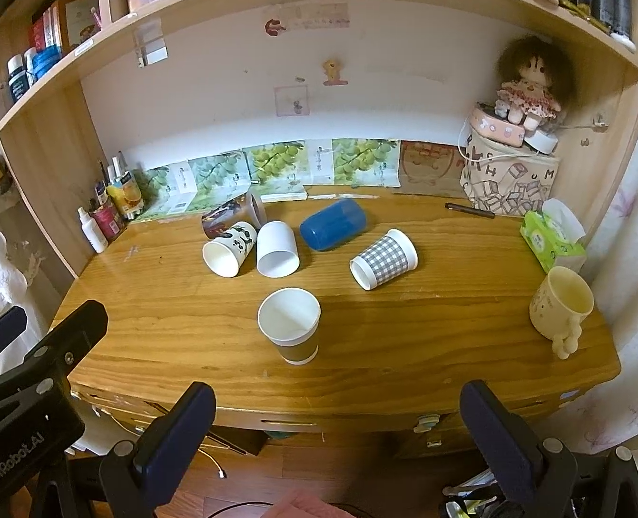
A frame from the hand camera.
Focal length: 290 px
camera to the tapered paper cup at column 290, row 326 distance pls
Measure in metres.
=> around 0.320 metres
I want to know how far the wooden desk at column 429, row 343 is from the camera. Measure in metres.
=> around 0.371 metres
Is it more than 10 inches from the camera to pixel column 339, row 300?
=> yes
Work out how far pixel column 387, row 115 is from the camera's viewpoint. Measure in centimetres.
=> around 59.0 centimetres
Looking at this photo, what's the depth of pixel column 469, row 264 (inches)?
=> around 18.5 inches
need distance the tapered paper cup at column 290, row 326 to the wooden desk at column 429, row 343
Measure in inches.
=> around 7.7 inches
